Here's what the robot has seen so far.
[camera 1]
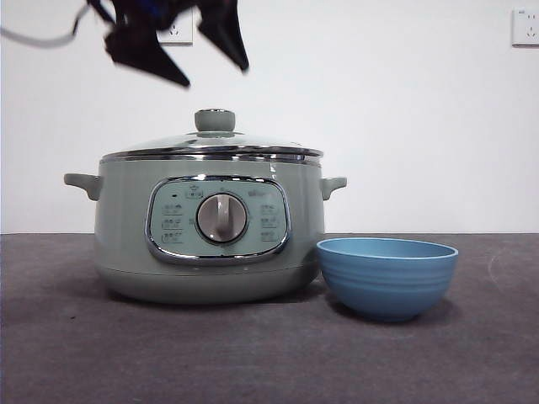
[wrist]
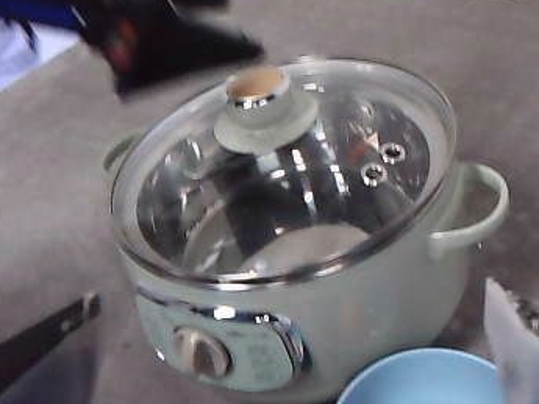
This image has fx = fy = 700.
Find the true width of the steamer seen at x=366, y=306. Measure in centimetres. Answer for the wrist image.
23.2
